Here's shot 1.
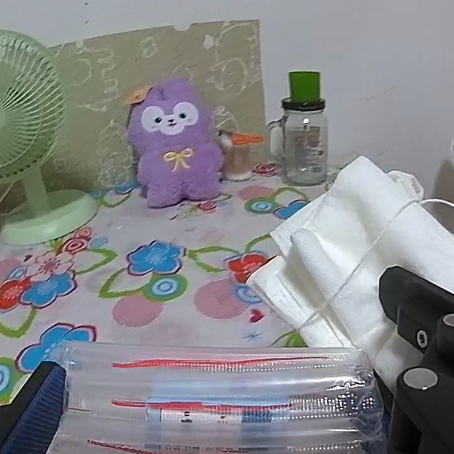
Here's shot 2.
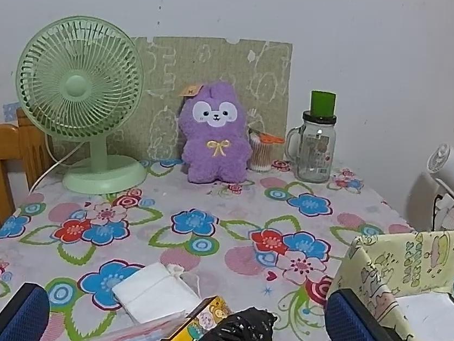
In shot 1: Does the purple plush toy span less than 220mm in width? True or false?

true

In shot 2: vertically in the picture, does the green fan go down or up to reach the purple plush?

down

